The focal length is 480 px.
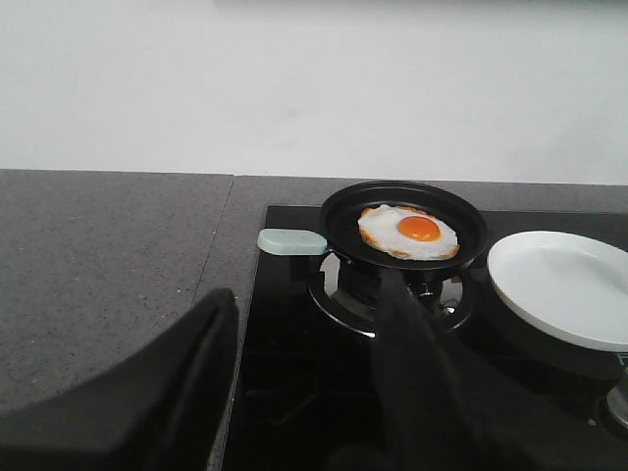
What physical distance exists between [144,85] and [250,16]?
0.182 meters

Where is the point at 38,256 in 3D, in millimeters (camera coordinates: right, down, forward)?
(-320, 50, 562)

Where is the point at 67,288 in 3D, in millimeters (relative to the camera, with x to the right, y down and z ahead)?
(-262, 80, 513)

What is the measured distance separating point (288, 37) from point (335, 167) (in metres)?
0.205

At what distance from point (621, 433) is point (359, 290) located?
0.237 metres

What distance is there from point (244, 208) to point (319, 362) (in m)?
0.295

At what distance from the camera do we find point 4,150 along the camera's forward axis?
738mm

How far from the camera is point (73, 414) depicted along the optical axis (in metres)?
0.065

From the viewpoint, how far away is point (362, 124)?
71.6 centimetres

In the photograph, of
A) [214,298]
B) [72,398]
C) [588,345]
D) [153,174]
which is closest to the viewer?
[72,398]

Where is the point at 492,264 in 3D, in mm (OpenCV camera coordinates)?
(195, 56, 530)

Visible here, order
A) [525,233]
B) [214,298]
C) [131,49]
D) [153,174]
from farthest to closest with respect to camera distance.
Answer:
[153,174] > [131,49] > [525,233] > [214,298]

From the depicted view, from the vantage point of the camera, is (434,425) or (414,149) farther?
(414,149)

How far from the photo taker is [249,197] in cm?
69.9

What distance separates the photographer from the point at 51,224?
0.623 metres

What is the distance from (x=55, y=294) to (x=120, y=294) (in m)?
0.066

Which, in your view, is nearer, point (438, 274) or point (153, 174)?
point (438, 274)

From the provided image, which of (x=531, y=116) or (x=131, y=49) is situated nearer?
(x=131, y=49)

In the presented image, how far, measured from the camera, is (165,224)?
0.630 metres

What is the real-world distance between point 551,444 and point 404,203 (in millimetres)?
479

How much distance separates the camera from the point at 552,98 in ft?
2.278

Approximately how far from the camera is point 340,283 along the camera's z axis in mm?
499

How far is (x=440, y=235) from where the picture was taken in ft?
1.555
